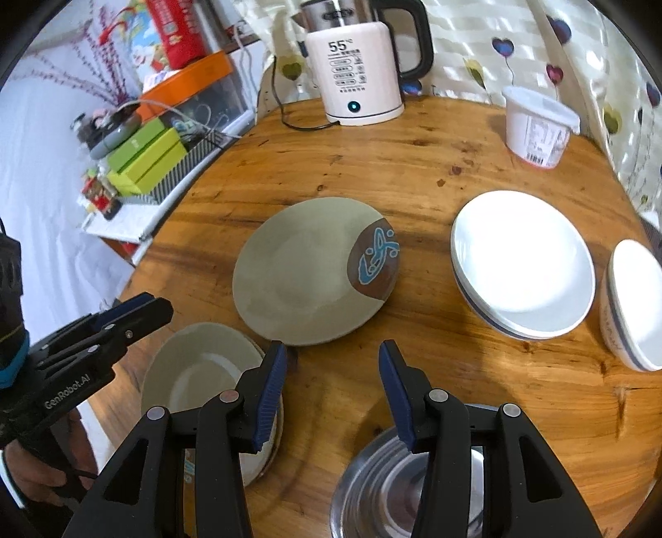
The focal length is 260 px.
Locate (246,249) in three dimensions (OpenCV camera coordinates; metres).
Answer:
(-0.083, -0.031, 0.241)

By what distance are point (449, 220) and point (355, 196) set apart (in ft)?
0.347

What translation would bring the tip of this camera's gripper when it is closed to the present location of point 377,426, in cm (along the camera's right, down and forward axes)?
(3.1, 6.4, 2.3)

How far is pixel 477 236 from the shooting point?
147 millimetres

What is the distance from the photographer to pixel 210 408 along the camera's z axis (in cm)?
6.8

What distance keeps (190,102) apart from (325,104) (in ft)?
1.190

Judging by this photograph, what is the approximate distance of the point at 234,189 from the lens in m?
0.347

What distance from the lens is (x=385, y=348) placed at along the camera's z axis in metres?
0.108

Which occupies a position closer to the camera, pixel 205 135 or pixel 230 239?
pixel 230 239

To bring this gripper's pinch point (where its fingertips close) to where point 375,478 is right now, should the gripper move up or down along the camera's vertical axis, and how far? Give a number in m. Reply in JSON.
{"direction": "down", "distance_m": 0.077}

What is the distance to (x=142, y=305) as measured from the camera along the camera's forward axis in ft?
0.436

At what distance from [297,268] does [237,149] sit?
0.358 m

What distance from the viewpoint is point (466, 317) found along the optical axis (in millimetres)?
175

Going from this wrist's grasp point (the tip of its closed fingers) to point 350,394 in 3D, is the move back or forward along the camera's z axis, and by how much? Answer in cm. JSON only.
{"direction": "forward", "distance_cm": 3.9}

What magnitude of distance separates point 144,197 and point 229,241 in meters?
0.317

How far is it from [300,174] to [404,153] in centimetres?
14.2

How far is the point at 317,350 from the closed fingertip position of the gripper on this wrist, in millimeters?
66

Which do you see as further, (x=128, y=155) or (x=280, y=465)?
(x=128, y=155)

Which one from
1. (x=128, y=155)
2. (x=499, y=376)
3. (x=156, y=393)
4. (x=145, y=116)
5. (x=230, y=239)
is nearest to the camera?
(x=499, y=376)

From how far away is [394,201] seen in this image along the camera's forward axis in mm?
253

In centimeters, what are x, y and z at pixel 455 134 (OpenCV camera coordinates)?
(18.7, -21.8, 30.2)

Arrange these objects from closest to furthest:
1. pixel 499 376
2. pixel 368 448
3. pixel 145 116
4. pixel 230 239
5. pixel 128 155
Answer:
pixel 368 448 < pixel 499 376 < pixel 230 239 < pixel 128 155 < pixel 145 116

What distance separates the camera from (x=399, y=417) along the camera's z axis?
0.260 feet

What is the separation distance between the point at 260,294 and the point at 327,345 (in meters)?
0.075

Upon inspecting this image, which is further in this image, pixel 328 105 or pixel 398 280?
pixel 328 105

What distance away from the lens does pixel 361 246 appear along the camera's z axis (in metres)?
0.217

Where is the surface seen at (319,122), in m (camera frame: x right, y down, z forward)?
(-0.021, -0.294, 0.407)
